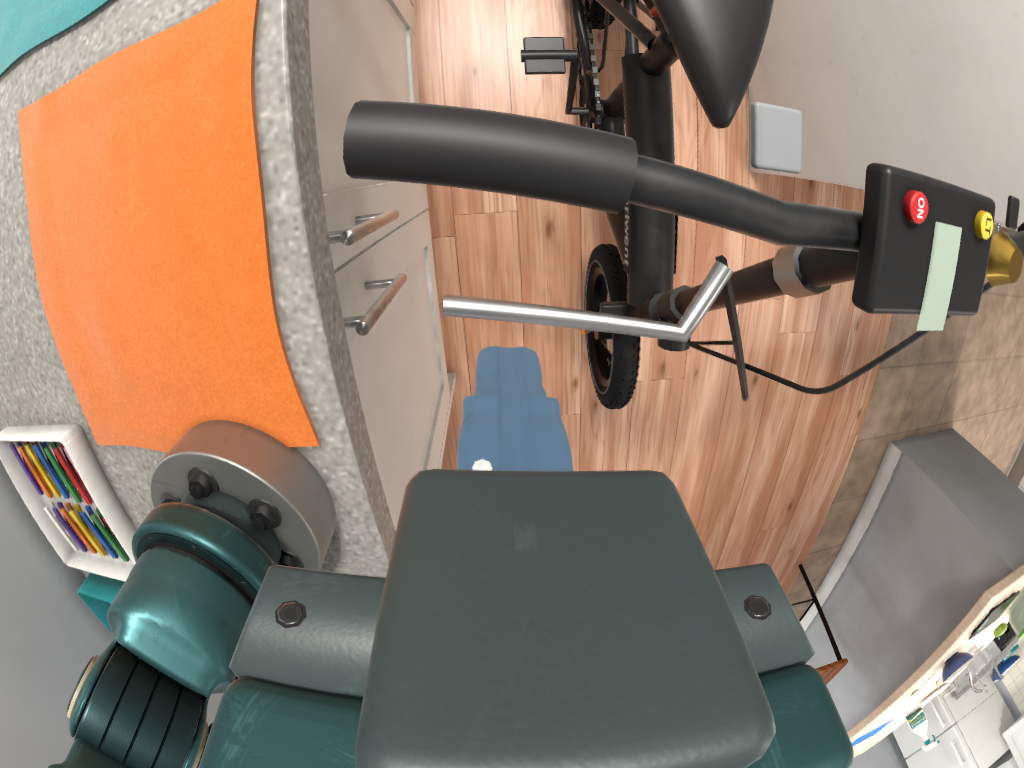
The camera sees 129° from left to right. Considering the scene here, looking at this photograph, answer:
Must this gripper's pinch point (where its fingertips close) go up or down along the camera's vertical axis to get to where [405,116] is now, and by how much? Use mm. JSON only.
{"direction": "up", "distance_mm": 95}

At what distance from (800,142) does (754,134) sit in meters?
0.024

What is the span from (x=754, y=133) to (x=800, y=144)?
24 millimetres

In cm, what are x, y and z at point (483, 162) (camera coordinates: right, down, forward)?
(-1.1, -8.3, 15.6)

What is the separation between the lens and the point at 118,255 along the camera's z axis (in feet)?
0.730

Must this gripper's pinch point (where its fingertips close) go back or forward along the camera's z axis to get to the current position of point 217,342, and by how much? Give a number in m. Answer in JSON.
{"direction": "forward", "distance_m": 0.088}

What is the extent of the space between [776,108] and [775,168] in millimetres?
27

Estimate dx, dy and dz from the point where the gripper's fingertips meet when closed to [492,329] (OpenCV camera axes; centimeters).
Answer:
(-5.1, -14.1, 105.8)

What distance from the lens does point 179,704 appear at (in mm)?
148

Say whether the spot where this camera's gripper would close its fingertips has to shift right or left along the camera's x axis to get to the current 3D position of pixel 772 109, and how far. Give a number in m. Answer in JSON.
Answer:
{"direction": "right", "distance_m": 0.112}

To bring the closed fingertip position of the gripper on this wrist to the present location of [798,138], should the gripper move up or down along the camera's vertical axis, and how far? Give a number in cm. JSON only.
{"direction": "up", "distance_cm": 10.2}

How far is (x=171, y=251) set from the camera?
226 millimetres

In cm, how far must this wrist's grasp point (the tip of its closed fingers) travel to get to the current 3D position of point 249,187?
18.7

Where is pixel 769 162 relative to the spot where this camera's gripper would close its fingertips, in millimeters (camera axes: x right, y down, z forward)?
(112, -89, -10)

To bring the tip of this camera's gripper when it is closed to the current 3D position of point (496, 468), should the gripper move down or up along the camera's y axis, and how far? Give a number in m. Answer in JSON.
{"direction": "down", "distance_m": 0.025}

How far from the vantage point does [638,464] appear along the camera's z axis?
1456 millimetres

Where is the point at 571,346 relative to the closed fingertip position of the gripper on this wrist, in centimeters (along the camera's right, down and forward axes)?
(16.7, -9.8, 108.8)

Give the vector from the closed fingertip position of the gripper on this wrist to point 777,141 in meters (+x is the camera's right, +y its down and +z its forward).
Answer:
(0.116, -0.098, -0.015)

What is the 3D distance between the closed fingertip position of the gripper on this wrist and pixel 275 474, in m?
0.194

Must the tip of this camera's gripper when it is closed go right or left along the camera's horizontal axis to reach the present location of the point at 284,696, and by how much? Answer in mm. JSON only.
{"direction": "left", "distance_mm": 25}
